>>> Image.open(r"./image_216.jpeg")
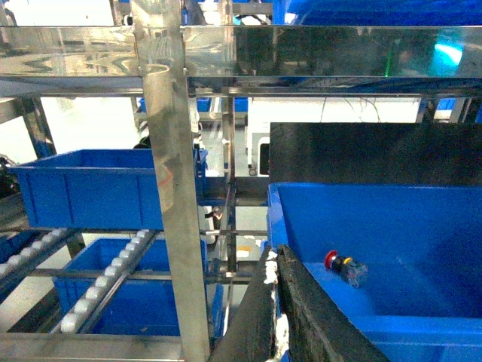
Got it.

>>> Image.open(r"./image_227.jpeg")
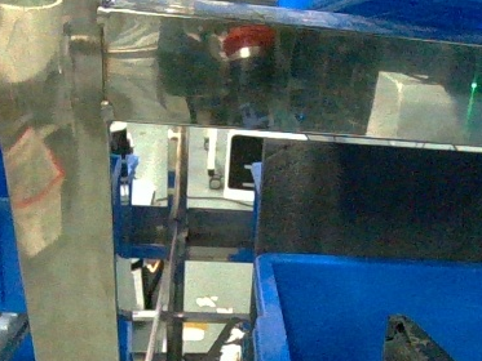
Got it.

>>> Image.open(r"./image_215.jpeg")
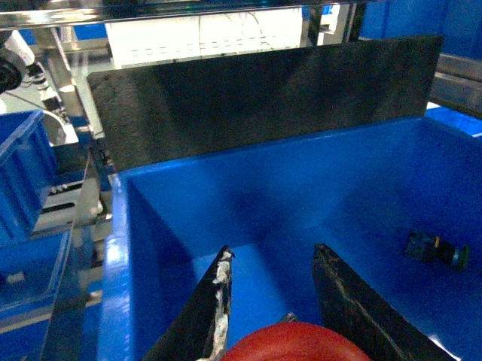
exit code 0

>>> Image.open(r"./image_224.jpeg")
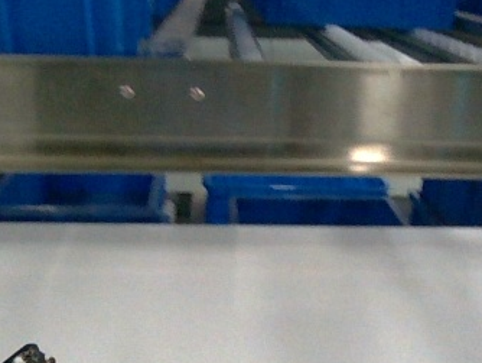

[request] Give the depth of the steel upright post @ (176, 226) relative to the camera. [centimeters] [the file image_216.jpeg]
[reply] It's roughly 30.0cm from the lens.
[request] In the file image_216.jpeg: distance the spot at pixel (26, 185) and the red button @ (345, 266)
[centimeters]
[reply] Around 77.0cm, point to point.
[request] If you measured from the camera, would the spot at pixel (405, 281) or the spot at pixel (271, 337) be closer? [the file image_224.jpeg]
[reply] Going with the spot at pixel (271, 337).
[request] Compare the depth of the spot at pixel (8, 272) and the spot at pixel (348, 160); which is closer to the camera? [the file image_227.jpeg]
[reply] It's the spot at pixel (348, 160).
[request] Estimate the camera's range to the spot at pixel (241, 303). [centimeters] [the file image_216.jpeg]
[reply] I'd say 7.4cm.
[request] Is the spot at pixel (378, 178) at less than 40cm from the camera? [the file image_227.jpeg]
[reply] No.
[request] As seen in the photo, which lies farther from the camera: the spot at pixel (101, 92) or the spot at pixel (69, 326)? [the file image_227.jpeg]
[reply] The spot at pixel (69, 326) is the more distant one.
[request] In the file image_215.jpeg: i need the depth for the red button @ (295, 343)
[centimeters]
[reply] It's roughly 6.5cm from the lens.
